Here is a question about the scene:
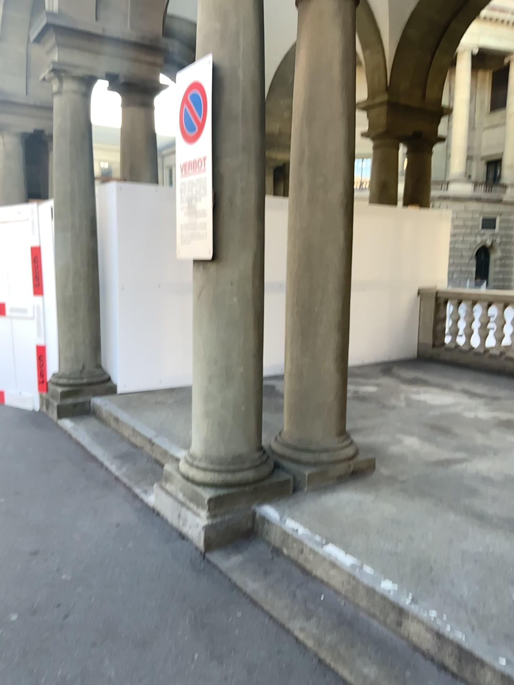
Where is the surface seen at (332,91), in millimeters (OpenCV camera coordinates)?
(447, -1434, 3365)

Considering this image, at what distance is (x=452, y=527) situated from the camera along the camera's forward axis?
2.87m

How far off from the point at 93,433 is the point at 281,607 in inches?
113

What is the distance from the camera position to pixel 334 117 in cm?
339

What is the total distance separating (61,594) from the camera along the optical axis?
2605 millimetres

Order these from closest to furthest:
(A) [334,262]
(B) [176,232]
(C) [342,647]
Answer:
(C) [342,647], (B) [176,232], (A) [334,262]

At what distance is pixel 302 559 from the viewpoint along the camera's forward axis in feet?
9.34

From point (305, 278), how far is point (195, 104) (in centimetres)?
119

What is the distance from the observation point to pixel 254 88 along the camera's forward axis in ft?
10.1

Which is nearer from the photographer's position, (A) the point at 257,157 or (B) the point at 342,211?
(A) the point at 257,157

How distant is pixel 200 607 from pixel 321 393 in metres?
1.55

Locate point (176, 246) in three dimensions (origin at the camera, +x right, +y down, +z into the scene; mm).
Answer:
(-454, -510, 3285)

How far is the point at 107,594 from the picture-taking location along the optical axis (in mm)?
2600

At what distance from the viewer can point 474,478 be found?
3473 mm

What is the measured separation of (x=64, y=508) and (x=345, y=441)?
180 centimetres

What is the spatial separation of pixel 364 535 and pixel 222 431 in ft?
3.13

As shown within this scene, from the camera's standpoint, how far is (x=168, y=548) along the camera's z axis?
3.00 m

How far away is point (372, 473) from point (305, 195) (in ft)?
5.80

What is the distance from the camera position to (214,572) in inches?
109

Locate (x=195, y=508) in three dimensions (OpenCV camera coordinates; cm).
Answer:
(-33, 96, 317)

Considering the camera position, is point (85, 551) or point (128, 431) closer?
point (85, 551)

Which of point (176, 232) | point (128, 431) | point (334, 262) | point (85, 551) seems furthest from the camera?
point (128, 431)

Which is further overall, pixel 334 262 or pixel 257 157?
pixel 334 262
